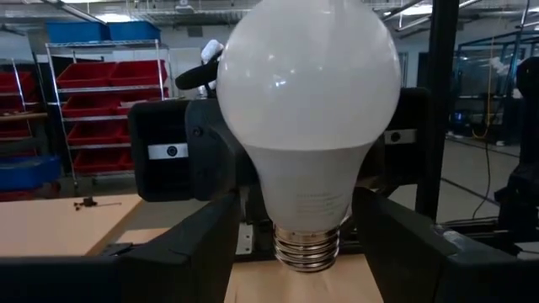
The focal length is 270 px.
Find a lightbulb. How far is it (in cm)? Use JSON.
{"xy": [309, 76], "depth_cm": 7.4}
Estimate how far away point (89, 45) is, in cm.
312.1
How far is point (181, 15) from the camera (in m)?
4.768
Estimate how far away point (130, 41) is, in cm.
317.6
